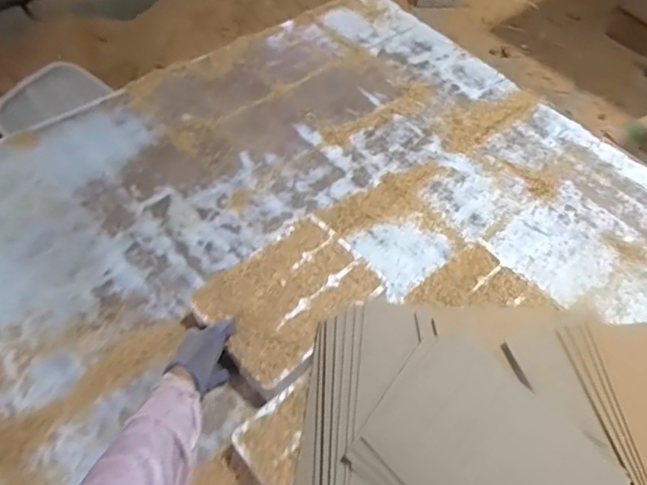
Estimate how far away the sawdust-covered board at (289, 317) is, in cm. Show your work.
Opposite edges: (228, 355), (349, 244)
Physical span ≈ 24.8 cm
Span in the image = sqrt((349 - 228)^2 + (355 - 244)^2) = 164 px
Focal length ≈ 480 px
Depth = focal length * physical span / span in the image = 480 * 24.8 / 164 = 72.6 cm
